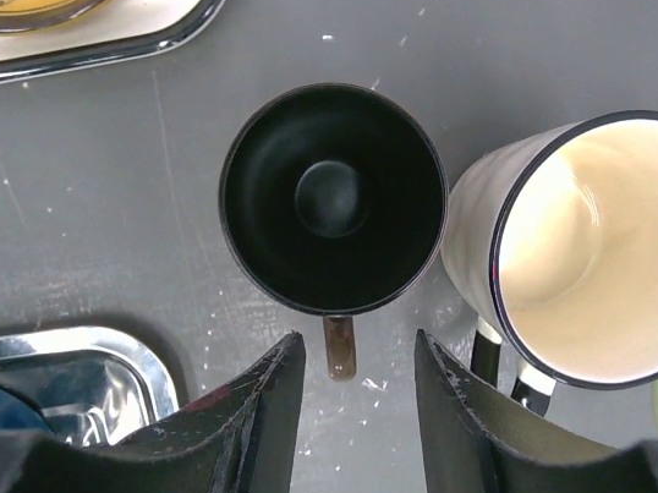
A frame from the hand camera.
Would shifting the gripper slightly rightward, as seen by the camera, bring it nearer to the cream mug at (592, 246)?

Yes

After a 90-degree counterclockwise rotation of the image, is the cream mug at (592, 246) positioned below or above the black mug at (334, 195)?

Above

